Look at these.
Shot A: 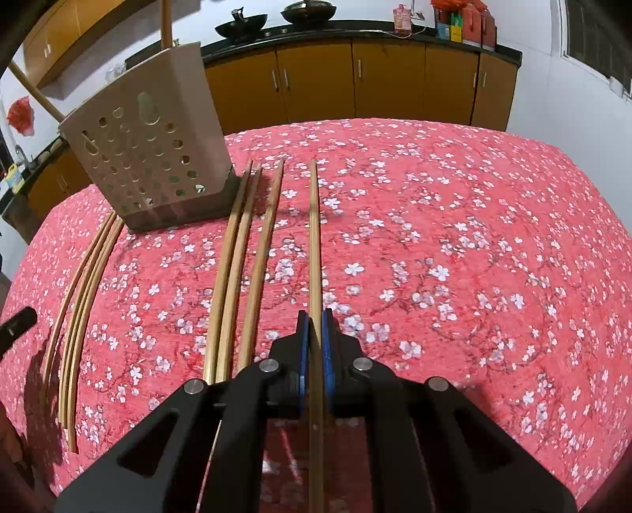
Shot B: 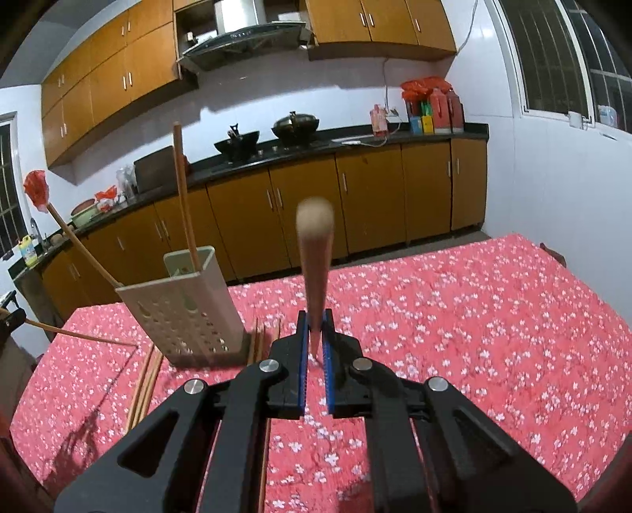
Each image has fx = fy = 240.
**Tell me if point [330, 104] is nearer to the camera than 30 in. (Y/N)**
N.

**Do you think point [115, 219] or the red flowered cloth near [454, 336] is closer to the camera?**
The red flowered cloth near [454, 336].

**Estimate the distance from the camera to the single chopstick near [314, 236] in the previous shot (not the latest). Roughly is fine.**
7 in.

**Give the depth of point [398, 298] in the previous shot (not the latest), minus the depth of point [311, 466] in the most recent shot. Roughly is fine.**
-1 in.

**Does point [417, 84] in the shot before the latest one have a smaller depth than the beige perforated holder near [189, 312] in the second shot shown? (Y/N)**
N.

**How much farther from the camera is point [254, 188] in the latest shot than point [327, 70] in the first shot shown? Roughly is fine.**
13 in.

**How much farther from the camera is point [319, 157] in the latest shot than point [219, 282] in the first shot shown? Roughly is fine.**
45 in.

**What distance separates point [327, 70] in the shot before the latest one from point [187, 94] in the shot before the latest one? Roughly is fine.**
48 in.

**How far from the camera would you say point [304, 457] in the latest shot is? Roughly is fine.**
7 in.

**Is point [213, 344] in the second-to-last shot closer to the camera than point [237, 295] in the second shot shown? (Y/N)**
Y.

